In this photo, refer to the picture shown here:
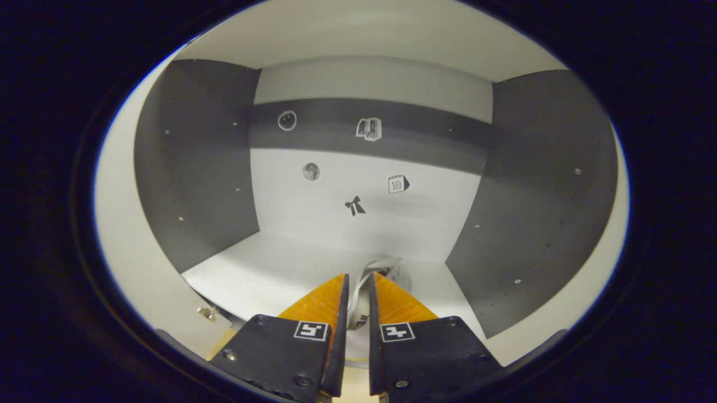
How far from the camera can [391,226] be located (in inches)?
14.46

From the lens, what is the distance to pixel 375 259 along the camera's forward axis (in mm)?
382

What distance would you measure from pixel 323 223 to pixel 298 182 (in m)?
0.115

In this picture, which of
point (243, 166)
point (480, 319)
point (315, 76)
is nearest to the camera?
point (480, 319)

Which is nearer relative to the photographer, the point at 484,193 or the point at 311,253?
the point at 484,193

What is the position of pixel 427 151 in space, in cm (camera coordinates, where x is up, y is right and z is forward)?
(11.0, 12.2, 29.3)

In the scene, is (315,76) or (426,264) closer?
(315,76)

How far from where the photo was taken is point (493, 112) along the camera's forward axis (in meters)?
0.219

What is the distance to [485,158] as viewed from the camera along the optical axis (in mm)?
266

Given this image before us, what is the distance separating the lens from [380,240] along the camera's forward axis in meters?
0.386

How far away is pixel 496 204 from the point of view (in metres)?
0.227

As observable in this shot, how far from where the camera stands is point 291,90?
271mm

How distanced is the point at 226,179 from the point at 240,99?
195 mm

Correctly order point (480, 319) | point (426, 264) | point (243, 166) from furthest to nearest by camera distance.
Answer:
point (426, 264), point (243, 166), point (480, 319)

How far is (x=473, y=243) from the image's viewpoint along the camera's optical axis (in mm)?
278

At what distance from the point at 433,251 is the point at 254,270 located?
382 mm

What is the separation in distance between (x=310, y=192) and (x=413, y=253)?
27.7 centimetres

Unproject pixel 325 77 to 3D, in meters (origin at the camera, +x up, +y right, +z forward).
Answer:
(0.280, -0.065, 0.255)

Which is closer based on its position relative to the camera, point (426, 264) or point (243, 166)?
point (243, 166)

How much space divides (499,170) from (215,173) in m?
0.501

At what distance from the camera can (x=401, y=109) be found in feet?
0.882

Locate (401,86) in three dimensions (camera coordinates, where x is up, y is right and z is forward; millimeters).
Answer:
(244, 76, 248)

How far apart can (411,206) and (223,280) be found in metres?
0.388
